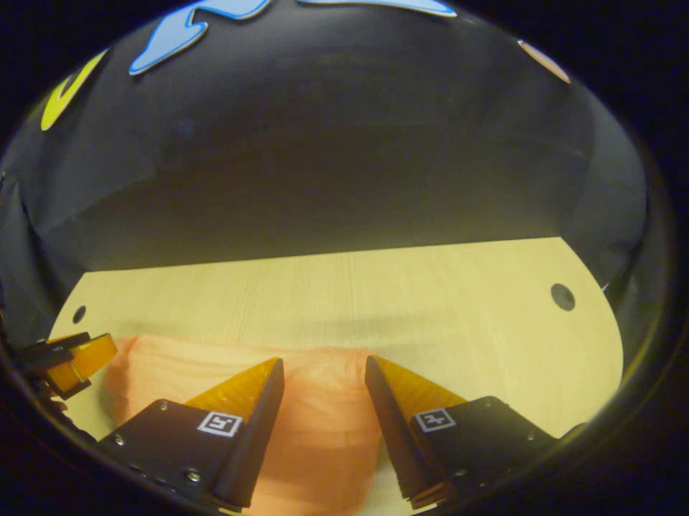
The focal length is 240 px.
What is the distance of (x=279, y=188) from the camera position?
0.831 ft

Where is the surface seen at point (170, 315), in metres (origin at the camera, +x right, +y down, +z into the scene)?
(-0.263, 0.100, 0.266)

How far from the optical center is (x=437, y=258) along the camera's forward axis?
342mm

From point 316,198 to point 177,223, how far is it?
0.21m

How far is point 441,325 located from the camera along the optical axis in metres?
0.25

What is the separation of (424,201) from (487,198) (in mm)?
108

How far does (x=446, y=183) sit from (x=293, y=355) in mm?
299

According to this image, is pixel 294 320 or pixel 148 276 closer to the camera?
pixel 294 320

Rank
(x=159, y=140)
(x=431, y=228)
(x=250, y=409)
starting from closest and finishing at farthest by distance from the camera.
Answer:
(x=250, y=409)
(x=159, y=140)
(x=431, y=228)

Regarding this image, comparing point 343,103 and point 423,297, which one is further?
point 423,297

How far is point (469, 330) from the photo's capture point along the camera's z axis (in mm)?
240

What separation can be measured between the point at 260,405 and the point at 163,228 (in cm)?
33.3

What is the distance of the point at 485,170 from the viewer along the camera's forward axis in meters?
0.24

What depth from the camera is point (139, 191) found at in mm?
214

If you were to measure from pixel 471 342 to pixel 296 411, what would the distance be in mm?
210

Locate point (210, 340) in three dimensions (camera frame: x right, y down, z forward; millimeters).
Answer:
(-168, 119, 239)

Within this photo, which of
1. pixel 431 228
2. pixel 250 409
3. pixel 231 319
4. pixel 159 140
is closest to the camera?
pixel 250 409

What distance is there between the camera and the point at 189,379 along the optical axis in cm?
18.2

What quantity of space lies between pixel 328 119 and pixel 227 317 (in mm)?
300

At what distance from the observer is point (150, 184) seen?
0.21 meters

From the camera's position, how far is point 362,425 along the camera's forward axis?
0.15 metres

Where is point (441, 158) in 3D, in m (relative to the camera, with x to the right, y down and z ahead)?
(0.118, -0.134, 0.235)

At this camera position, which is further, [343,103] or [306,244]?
[306,244]
